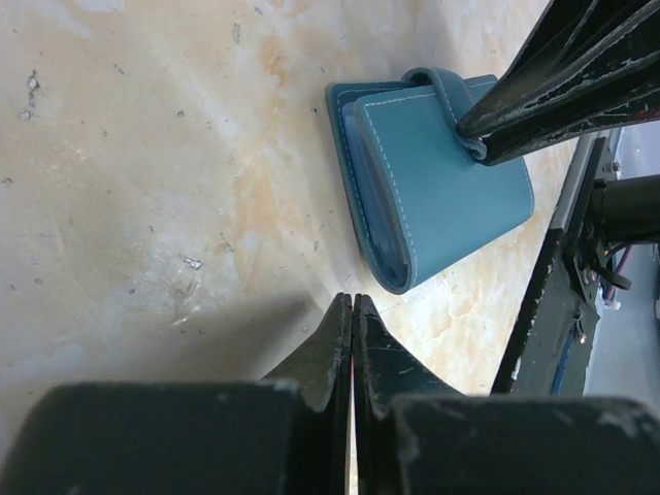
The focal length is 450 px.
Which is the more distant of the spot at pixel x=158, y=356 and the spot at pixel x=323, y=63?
The spot at pixel x=323, y=63 is more distant.
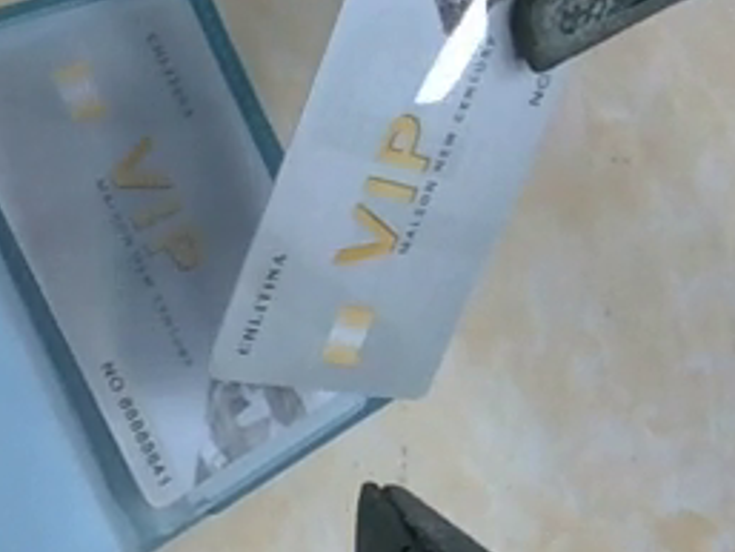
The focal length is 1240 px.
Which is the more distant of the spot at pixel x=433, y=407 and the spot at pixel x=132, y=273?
The spot at pixel x=433, y=407 is more distant.
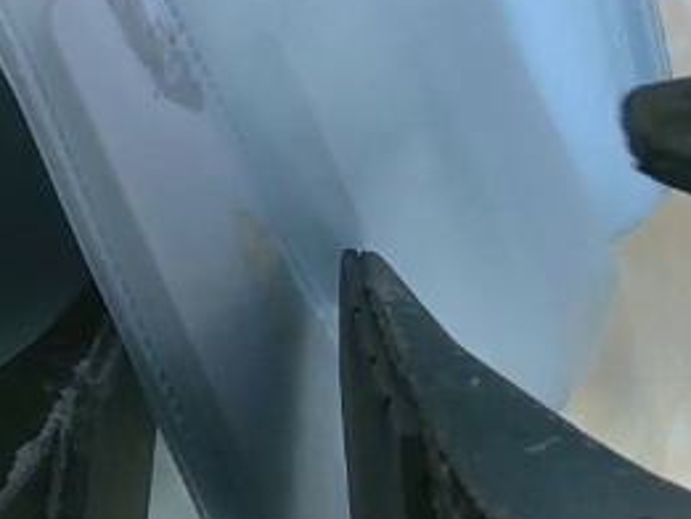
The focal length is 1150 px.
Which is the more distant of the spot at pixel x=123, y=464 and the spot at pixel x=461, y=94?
The spot at pixel x=461, y=94 is more distant.
